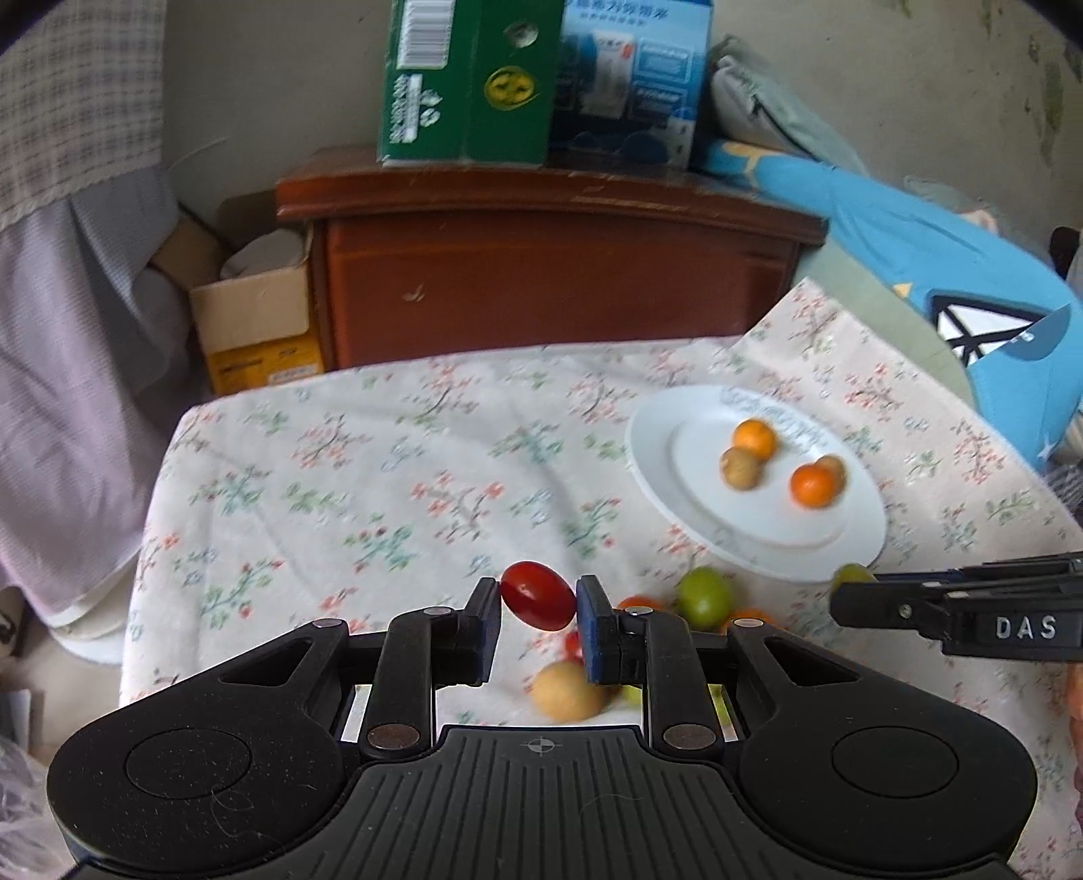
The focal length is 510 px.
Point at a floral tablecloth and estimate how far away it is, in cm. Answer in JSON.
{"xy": [380, 488], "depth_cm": 30.2}
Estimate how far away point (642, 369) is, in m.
0.446
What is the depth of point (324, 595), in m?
0.237
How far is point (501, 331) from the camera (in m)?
0.404
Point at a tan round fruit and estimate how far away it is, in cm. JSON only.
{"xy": [566, 691], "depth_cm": 19.4}
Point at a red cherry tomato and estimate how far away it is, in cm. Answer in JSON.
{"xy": [537, 594], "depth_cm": 14.0}
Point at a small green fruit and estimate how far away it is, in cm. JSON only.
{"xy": [851, 574], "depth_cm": 18.8}
